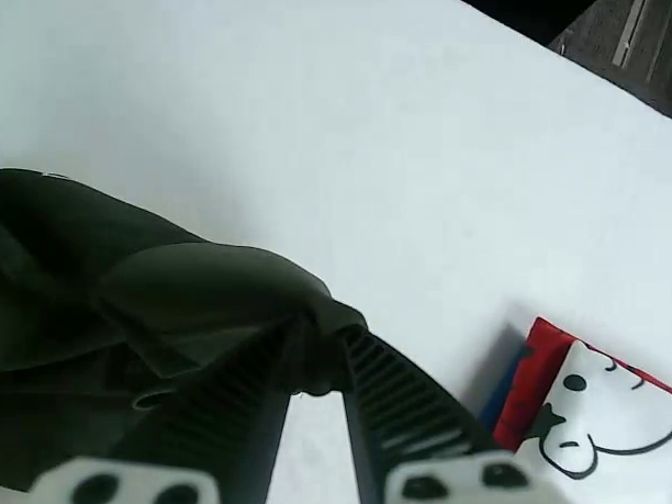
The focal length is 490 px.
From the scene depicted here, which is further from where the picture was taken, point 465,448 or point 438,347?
point 438,347

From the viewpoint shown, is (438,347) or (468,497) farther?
(438,347)

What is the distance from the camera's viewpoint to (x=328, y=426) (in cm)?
28.3

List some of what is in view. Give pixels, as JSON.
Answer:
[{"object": "dark cloth", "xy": [130, 311]}]

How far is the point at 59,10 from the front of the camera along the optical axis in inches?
12.37

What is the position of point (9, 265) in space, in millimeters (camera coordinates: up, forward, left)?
(-6, 243, 158)

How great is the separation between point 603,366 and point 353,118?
0.674 feet

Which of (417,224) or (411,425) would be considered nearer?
(411,425)

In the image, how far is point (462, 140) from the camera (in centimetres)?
32.8

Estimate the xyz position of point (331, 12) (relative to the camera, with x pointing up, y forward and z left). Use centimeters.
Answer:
(16.1, 33.6, 0.3)

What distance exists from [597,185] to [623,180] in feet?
0.064

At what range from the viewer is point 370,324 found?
0.297 meters

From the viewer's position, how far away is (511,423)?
260 millimetres

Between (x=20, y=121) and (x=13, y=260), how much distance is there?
0.102 meters

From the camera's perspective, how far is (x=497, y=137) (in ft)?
1.086

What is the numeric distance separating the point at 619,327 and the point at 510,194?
0.110 m

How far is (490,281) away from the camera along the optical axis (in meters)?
0.311

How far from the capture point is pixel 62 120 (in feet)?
0.986
